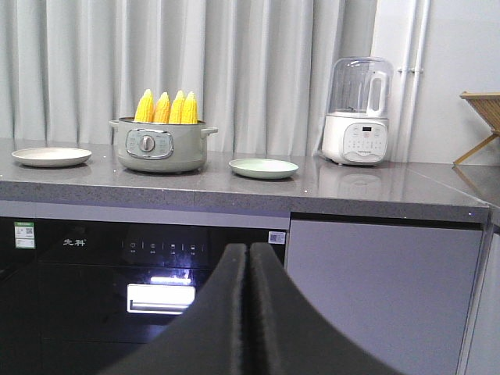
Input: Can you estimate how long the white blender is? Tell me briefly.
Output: Estimated 0.36 m.
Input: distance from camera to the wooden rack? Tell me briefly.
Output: Estimated at 1.34 m.
